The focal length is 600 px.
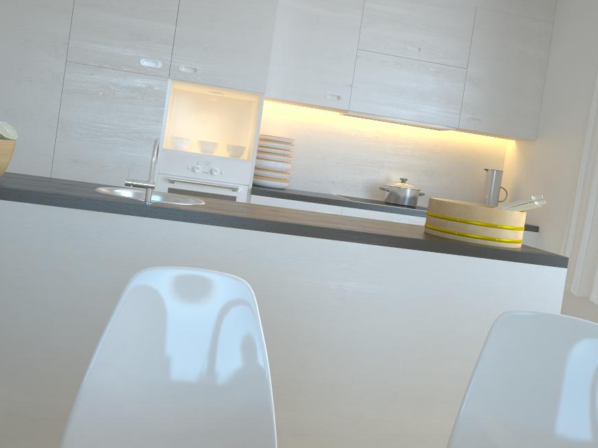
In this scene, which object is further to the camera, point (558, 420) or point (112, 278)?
point (112, 278)

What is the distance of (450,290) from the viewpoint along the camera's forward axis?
84.8 inches

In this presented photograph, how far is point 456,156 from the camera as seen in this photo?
15.2 feet

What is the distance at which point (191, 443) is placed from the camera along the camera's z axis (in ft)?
4.11

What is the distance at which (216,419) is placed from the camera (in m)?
1.26

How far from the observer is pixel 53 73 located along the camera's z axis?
3480mm

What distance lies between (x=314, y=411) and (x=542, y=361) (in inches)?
37.4

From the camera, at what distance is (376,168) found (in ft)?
14.9

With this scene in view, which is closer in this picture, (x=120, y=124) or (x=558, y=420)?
(x=558, y=420)

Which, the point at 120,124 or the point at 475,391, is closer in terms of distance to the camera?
the point at 475,391

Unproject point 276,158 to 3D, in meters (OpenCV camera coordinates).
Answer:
(-0.16, -0.45, 4.10)

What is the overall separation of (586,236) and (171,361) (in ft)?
9.84

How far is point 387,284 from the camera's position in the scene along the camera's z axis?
211 centimetres

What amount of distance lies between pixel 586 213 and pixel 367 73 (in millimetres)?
1621

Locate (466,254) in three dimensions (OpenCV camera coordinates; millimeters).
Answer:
(589, 105, 2147)

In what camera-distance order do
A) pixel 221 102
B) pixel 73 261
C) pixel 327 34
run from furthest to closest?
pixel 221 102, pixel 327 34, pixel 73 261

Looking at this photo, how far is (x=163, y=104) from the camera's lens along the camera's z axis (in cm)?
362

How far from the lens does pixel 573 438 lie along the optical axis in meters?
1.34

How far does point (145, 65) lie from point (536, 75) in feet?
8.91

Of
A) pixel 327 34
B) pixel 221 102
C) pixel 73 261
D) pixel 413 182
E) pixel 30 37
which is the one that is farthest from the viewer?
pixel 413 182

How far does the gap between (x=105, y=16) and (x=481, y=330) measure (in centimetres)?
275

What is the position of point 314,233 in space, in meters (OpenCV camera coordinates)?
(0.05, 0.03, 2.04)

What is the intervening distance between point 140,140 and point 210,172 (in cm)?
47
